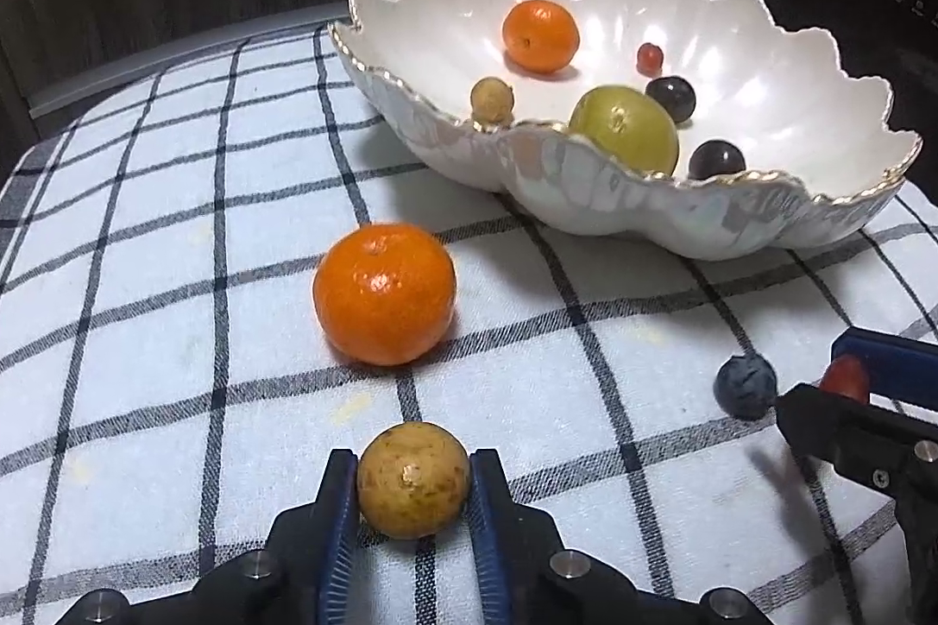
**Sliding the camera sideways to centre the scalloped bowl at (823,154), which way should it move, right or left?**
Right.

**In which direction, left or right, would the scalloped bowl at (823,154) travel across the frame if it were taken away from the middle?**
Right.

